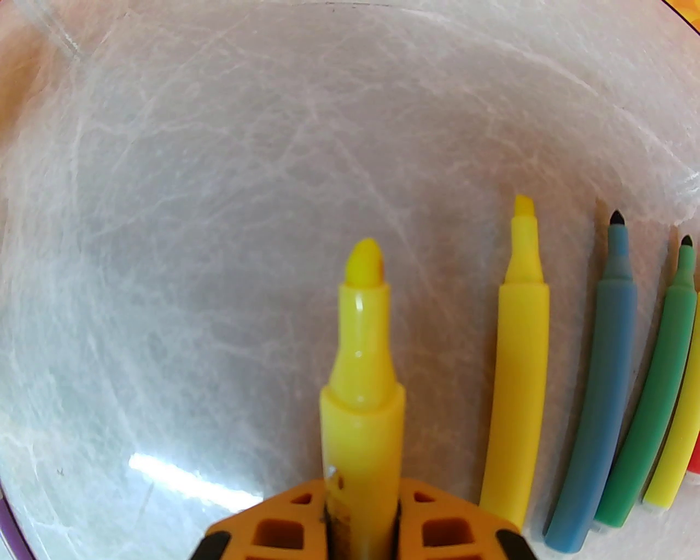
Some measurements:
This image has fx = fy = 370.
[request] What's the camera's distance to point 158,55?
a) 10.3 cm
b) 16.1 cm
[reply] a)
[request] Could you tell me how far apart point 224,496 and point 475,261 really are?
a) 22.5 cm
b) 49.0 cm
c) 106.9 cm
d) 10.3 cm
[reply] d)
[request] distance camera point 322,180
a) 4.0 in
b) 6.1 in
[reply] a)
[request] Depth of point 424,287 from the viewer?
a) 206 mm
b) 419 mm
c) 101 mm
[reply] c)
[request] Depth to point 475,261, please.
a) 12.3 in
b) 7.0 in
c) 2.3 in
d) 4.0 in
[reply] d)
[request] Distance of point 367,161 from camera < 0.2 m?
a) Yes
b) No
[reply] a)
